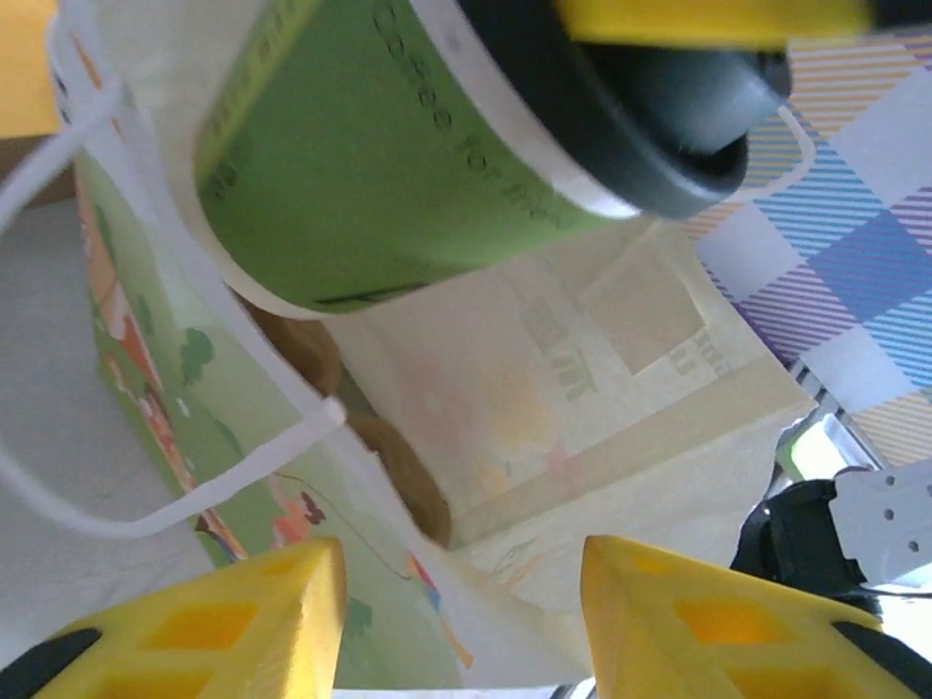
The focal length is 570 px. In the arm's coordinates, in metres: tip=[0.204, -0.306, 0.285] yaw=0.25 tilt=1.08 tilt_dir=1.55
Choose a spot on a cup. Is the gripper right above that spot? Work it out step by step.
Cup: pixel (364, 160)
Going straight down, the gripper lands at: (233, 662)
Offset right in the picture: about -0.029 m (measured parallel to the ground, though from here the point appears right of the landing spot)
Offset up in the picture: about 0.055 m
Picture right, in the arm's axes = (cos(yaw), sin(yaw)) = (cos(0.25), sin(0.25)) = (0.969, 0.247)
Picture up, in the arm's axes = (-sin(yaw), cos(yaw)) = (-0.247, 0.969)
Move = offset right * picture right + offset up * picture up = -0.029 * (0.969, 0.247) + 0.055 * (-0.247, 0.969) = (-0.042, 0.046) m
Target = tip + move = (0.204, -0.306) + (-0.042, 0.046) = (0.162, -0.260) m
Length of the move = sqrt((-0.042)^2 + 0.046^2) = 0.062 m
Lined up (within 0.02 m)? 0.062 >= 0.02, so no
